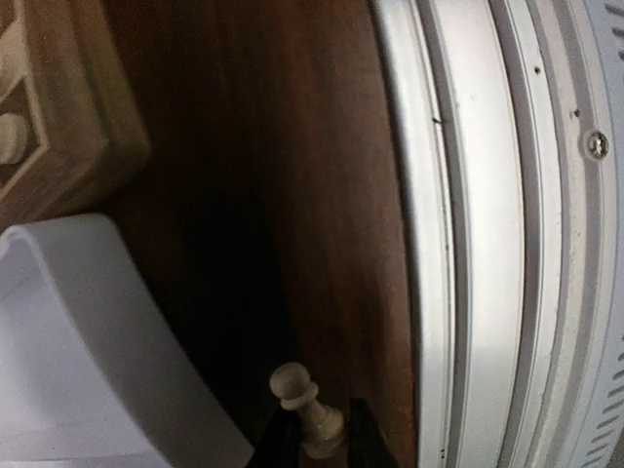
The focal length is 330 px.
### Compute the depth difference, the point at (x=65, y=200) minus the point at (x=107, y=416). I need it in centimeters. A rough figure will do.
-4 cm

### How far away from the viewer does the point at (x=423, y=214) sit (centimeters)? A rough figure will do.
10 cm

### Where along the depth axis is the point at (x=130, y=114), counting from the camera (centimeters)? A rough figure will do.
9 cm

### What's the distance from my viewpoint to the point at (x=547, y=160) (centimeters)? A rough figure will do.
9 cm

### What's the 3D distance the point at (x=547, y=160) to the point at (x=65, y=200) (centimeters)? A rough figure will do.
16 cm

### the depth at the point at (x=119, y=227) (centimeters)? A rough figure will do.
10 cm

